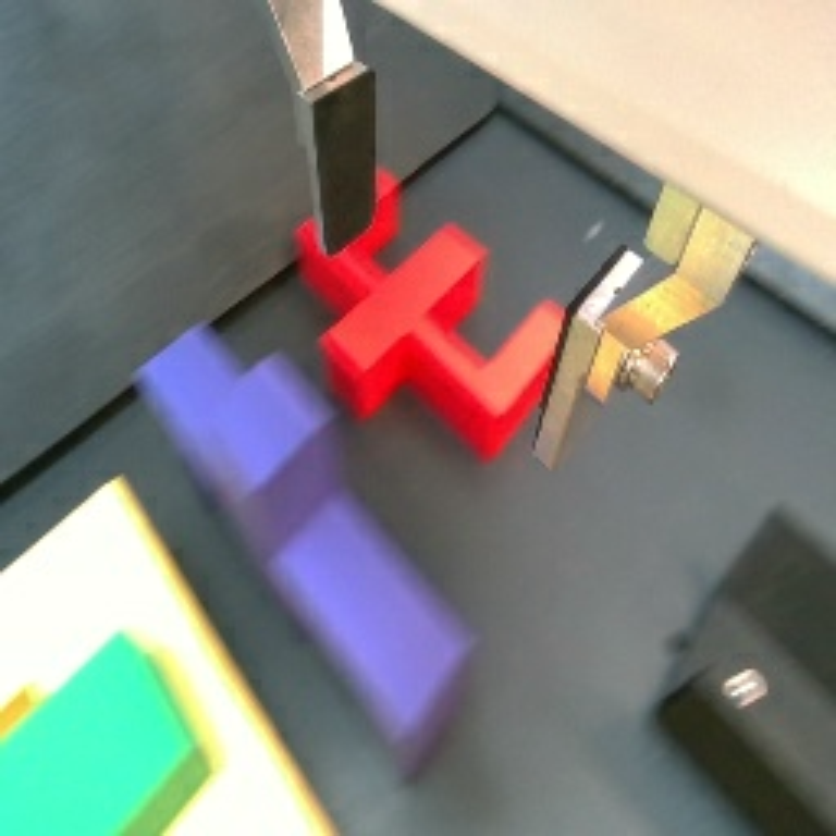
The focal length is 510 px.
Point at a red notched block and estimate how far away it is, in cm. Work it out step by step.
Location: (396, 328)
Endpoints: (298, 236), (528, 413)
Size in pixels = sqrt((528 - 298)**2 + (413 - 236)**2) = 290 px
True size ~ 16.0 cm
Depth = focal length * true size / size in pixels = 510 * 16.0 / 290 = 28.1 cm
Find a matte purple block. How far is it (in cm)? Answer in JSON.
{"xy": [275, 445], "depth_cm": 15.8}
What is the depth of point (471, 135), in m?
0.417
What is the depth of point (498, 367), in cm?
26.6
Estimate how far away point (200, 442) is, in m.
0.198
